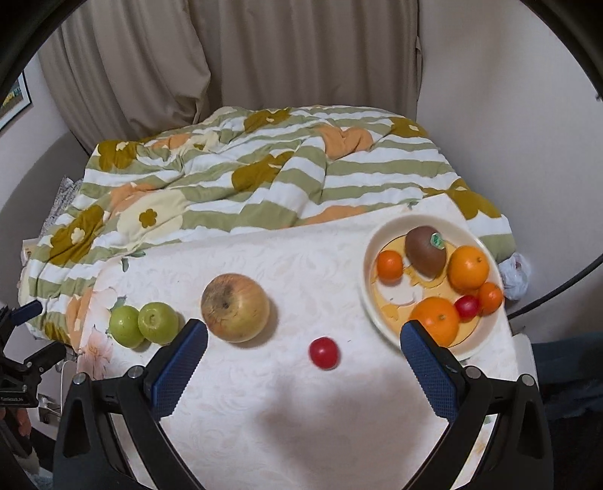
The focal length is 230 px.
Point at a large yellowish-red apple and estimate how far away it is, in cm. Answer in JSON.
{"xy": [236, 307], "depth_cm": 20.7}
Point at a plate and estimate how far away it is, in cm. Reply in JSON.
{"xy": [368, 290], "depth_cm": 24.0}
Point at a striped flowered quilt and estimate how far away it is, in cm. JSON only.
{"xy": [241, 181], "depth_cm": 65.4}
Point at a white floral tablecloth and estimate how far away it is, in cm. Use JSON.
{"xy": [286, 264], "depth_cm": 29.8}
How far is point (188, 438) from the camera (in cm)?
17.8
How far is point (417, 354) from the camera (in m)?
0.088
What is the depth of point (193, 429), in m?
0.186
